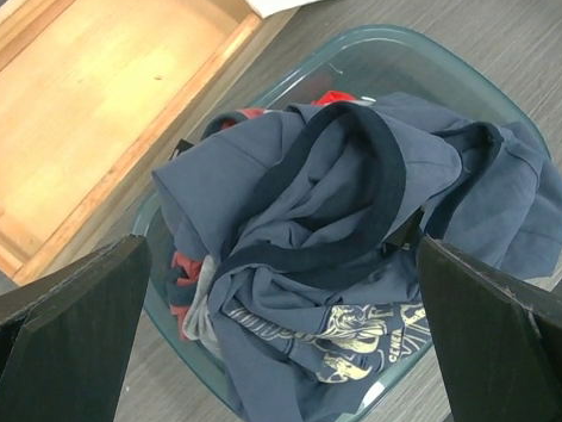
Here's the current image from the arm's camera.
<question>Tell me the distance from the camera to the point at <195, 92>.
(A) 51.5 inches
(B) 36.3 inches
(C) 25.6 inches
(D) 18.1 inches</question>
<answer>(D) 18.1 inches</answer>
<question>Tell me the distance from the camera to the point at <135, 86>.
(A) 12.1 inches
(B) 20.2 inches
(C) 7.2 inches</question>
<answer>(B) 20.2 inches</answer>
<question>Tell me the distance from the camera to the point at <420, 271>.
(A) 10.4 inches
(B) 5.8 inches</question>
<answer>(B) 5.8 inches</answer>
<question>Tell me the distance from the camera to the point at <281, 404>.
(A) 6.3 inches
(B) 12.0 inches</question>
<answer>(B) 12.0 inches</answer>
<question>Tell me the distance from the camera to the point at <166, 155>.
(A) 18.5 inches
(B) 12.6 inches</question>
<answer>(A) 18.5 inches</answer>
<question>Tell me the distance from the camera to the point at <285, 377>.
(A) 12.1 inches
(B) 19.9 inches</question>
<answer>(A) 12.1 inches</answer>
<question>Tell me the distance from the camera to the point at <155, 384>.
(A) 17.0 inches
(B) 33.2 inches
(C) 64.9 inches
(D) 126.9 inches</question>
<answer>(A) 17.0 inches</answer>
